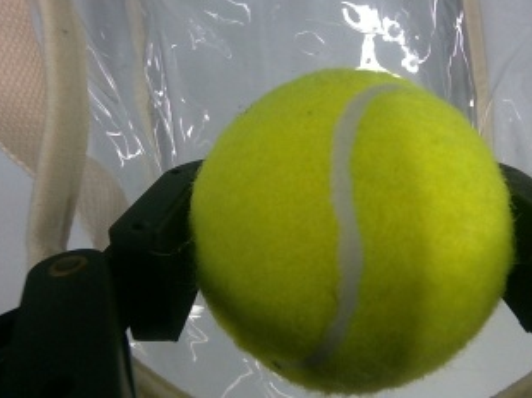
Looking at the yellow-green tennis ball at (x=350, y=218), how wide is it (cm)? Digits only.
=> 6.3
